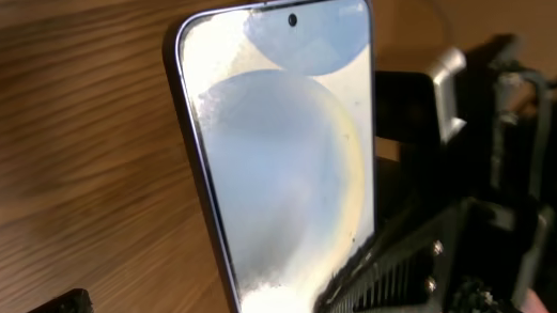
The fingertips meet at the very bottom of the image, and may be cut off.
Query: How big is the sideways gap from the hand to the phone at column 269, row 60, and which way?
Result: right: 0.3 centimeters
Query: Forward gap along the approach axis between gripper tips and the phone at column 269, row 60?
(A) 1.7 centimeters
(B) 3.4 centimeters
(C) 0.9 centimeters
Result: B
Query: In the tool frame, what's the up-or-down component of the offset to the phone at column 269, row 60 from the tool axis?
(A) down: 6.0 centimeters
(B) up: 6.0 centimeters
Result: B
